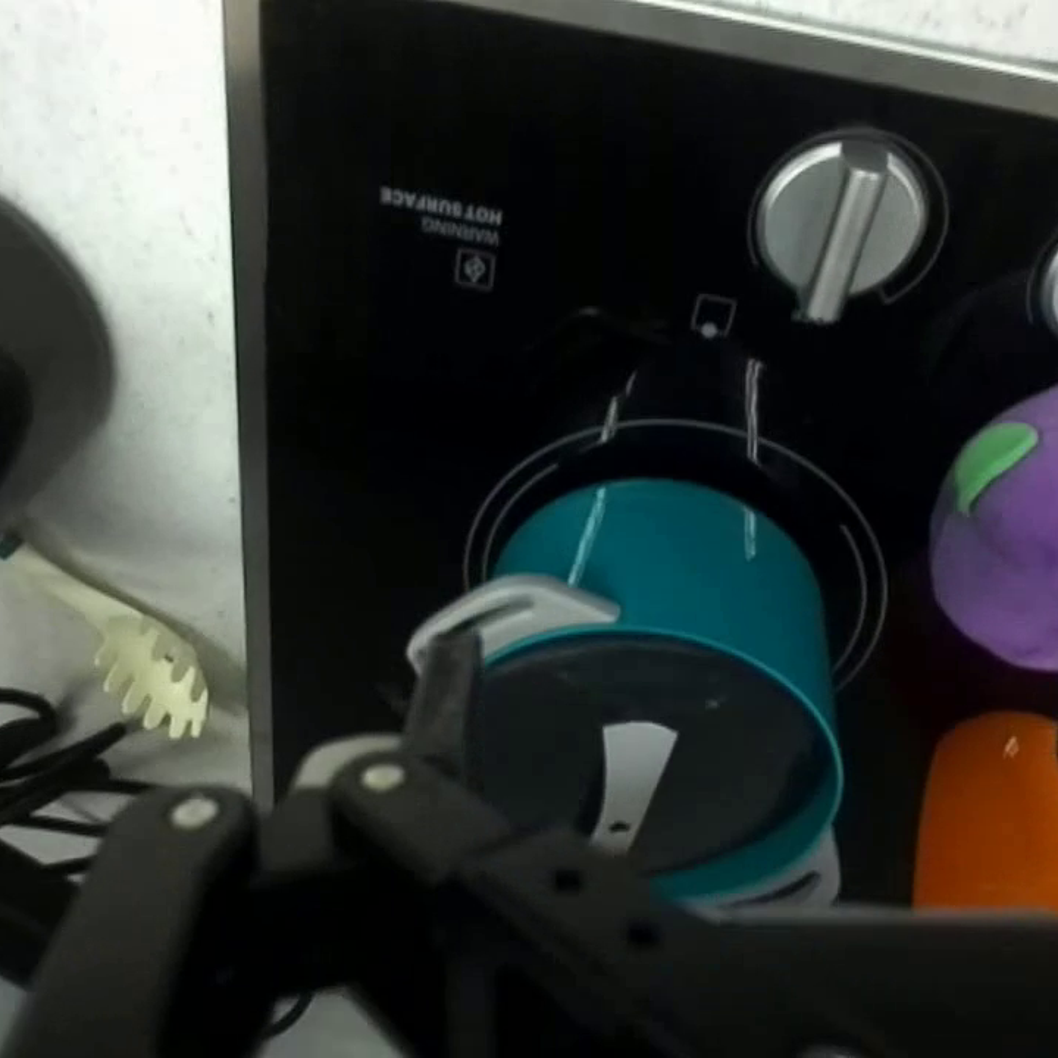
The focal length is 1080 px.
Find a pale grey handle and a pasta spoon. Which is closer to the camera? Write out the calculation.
Pale grey handle: pixel (634, 772), depth: about 28.2 cm
Pasta spoon: pixel (144, 661), depth: about 41.3 cm
Depths: 28.2 < 41.3
Answer: pale grey handle
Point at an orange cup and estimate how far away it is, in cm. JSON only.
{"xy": [1024, 823], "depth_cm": 33.1}
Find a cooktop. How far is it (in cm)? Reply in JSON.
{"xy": [381, 440], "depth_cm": 34.8}
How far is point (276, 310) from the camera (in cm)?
32.6
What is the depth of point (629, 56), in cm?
26.7
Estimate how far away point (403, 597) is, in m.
0.388
